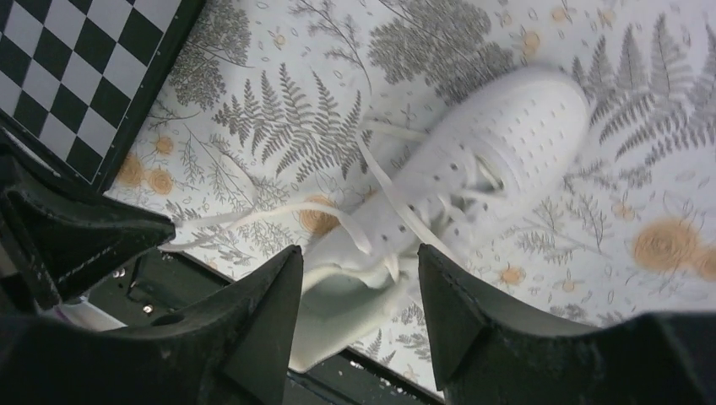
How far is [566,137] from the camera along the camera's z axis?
0.246 metres

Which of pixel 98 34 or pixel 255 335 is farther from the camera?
pixel 98 34

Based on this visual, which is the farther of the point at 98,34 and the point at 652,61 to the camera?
the point at 98,34

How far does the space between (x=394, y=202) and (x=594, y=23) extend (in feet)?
0.654

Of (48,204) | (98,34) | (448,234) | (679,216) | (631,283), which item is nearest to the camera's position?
(48,204)

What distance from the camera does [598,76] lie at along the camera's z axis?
270mm

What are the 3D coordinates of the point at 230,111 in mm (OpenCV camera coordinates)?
(-122, -89, 341)

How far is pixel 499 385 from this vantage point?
6.3 cm

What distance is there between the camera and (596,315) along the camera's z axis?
1.042 feet

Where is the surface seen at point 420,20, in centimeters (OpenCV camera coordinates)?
(4.6, -14.7, 28.7)

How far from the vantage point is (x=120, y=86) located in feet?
1.104

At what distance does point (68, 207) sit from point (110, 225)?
27 millimetres

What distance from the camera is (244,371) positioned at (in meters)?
0.078

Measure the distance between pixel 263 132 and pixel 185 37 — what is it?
104 mm

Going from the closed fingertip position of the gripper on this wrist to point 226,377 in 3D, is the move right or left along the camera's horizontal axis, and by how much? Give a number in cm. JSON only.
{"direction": "left", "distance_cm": 2.5}

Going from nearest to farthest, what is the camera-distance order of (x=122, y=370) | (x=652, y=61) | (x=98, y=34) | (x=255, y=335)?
(x=122, y=370), (x=255, y=335), (x=652, y=61), (x=98, y=34)

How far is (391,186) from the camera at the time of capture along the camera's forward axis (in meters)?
0.250

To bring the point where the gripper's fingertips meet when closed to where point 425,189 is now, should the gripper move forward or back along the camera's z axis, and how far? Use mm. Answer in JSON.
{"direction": "forward", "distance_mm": 93}

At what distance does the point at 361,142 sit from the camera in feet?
1.056

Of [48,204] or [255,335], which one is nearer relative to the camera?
[255,335]

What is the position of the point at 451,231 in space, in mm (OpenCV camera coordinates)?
(58, 16, 238)

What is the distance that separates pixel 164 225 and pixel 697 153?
0.396 meters

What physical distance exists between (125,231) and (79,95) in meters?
0.206

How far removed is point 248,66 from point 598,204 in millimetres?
320

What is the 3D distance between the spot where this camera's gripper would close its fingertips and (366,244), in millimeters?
80

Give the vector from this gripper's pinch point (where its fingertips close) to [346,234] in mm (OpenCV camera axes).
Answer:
(-9, 0, 98)

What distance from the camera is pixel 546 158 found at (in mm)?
245
